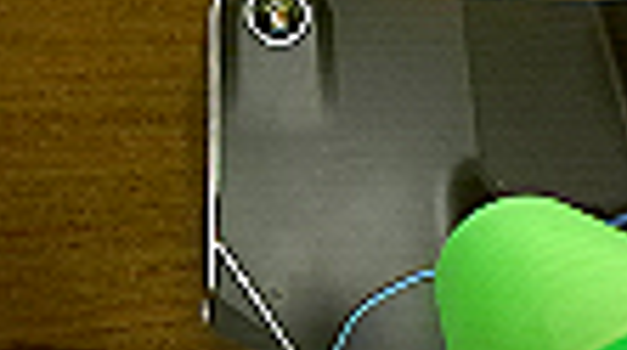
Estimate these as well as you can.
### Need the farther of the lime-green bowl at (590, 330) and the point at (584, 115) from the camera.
The point at (584, 115)

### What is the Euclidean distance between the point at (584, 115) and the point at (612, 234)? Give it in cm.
41.3 cm

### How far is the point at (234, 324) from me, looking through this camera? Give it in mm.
429 mm

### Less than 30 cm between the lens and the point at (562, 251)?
Yes

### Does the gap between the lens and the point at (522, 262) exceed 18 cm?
No

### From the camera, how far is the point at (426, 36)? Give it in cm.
46.4 cm

